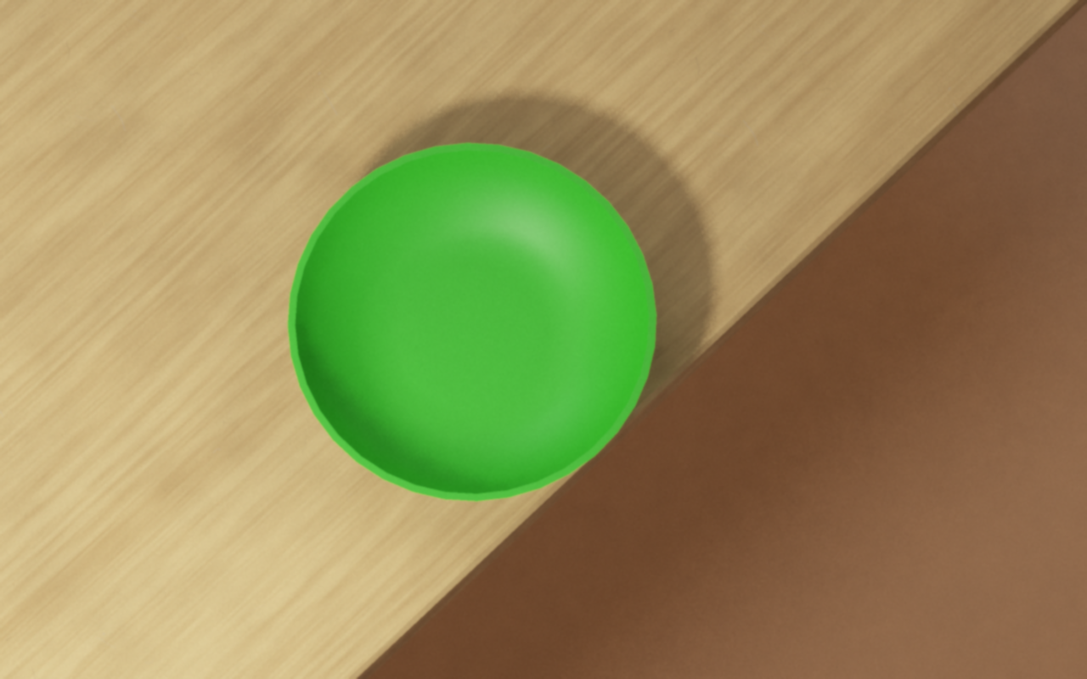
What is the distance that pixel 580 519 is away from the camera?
230.3cm

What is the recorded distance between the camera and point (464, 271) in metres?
1.48

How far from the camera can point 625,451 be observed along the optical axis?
2.31m

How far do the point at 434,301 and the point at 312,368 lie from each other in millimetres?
61

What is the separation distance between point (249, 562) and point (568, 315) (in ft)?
0.53

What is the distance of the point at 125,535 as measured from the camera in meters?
1.46

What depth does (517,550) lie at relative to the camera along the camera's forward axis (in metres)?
2.30

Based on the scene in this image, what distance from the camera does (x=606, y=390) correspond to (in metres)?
1.45

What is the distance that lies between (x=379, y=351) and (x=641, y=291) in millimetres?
110

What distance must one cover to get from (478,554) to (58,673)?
0.567ft

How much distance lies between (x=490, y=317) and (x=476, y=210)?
1.74 inches

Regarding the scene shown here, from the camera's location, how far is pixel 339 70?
150.1 cm

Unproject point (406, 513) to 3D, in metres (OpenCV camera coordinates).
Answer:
(-0.055, 0.069, 1.459)

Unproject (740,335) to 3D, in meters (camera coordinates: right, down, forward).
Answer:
(0.126, -0.002, 2.332)

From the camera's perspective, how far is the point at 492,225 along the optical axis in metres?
1.48

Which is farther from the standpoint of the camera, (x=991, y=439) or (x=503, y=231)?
(x=991, y=439)

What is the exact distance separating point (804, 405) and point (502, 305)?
868mm

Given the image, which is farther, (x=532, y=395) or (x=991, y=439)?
(x=991, y=439)

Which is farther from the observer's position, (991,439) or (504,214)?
(991,439)

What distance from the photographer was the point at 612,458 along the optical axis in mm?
2312

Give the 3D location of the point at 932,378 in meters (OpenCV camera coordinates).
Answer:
(0.248, 0.025, 2.326)
